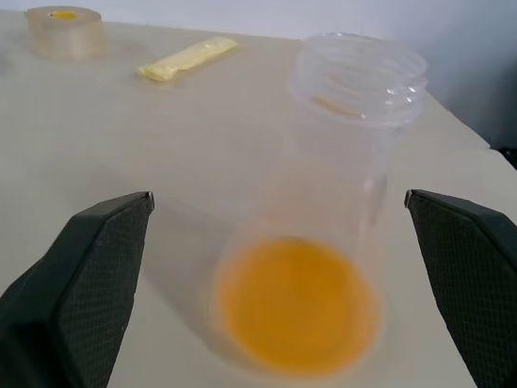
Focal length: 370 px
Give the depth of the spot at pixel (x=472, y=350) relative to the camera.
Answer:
73mm
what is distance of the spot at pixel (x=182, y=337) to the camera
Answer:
192mm
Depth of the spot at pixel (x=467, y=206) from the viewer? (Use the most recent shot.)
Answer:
82mm
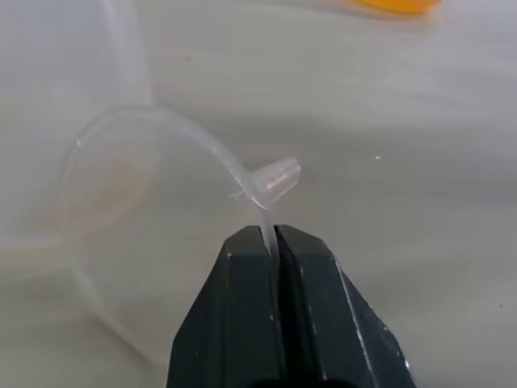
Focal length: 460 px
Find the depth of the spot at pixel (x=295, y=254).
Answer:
76mm
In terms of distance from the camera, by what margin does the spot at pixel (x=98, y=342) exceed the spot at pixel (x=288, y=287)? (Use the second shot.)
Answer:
29mm
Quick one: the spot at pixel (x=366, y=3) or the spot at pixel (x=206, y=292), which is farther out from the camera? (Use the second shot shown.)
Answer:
The spot at pixel (x=366, y=3)
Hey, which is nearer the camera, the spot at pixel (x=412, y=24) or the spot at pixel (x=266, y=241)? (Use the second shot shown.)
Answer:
The spot at pixel (x=266, y=241)
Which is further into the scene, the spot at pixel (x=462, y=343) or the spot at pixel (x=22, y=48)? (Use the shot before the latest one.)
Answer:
The spot at pixel (x=22, y=48)
